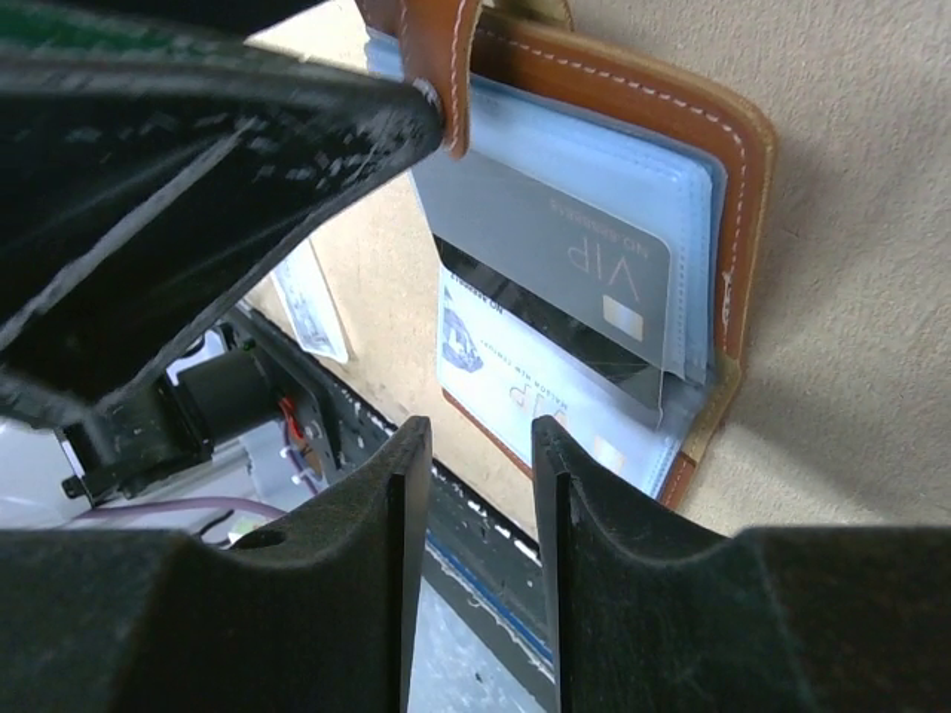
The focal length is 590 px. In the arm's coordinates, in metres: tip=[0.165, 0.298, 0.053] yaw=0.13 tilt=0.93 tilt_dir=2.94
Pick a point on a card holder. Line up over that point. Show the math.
Card holder: at (537, 58)
Spot straight below the gripper: (560, 384)
Gap right in the picture ≈ 0.005 m (measured parallel to the ground, though from here the point appears left of the landing spot)
Gap up in the picture ≈ 0.084 m
Picture right, in the arm's axes = (cos(yaw), sin(yaw)) = (cos(0.13), sin(0.13)) = (0.992, 0.130)
Picture up, in the arm's axes = (-sin(yaw), cos(yaw)) = (-0.130, 0.992)
Move = gap right × picture right + gap up × picture up = 0.005 × (0.992, 0.130) + 0.084 × (-0.130, 0.992) = (-0.006, 0.084) m
Goal = tip + move = (0.165, 0.298) + (-0.006, 0.084) = (0.159, 0.382) m
Distance to move = √((-0.006)² + 0.084²) = 0.084 m
Lined up before moving (within 0.02 m)? 0.084 ≥ 0.02, so no
